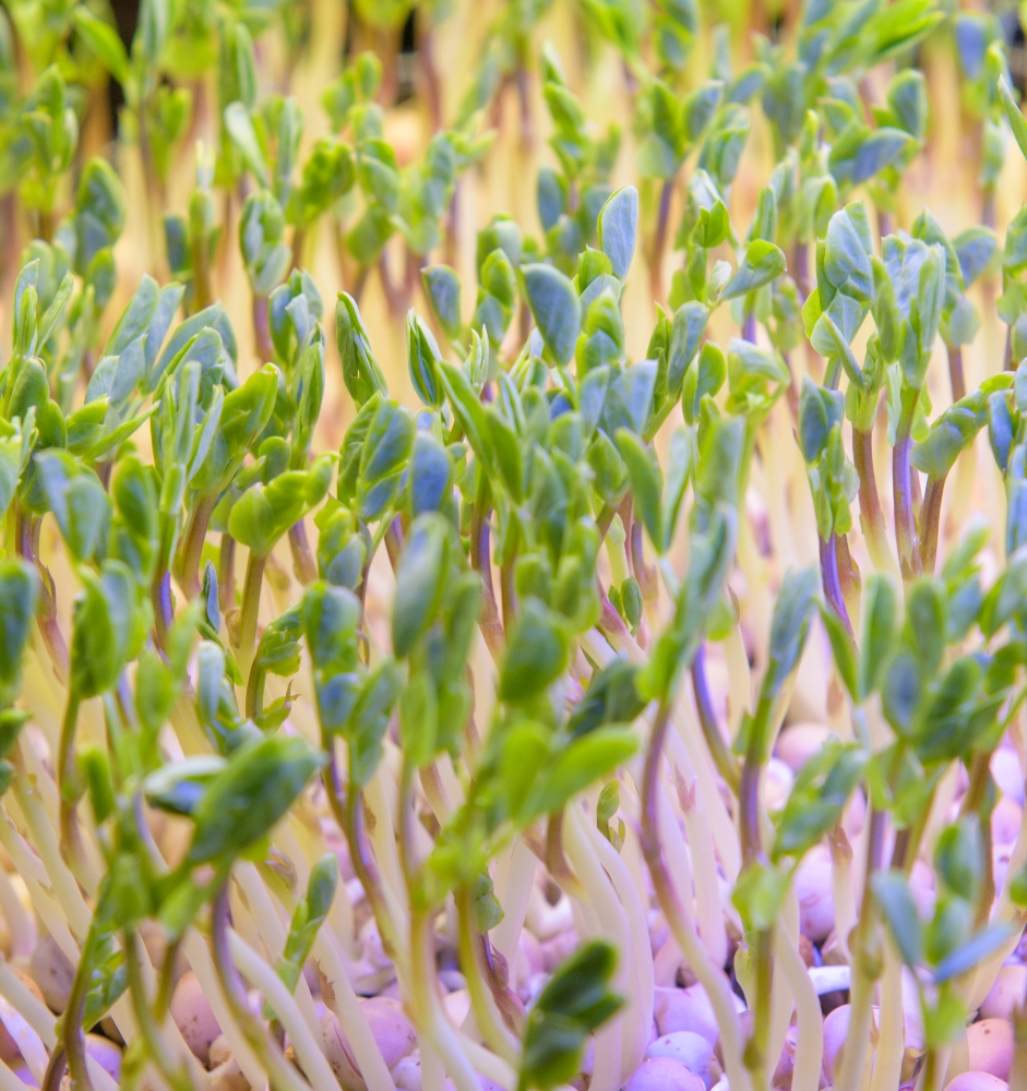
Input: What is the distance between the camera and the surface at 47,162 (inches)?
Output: Around 6.9 inches.
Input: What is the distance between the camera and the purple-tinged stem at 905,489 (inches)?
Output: Around 5.0 inches.
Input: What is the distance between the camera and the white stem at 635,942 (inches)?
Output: Around 4.9 inches.
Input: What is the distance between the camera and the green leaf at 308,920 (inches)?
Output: Around 4.5 inches.
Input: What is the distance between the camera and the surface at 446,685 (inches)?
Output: Around 4.0 inches.
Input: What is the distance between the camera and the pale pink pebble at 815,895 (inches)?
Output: Around 5.6 inches.
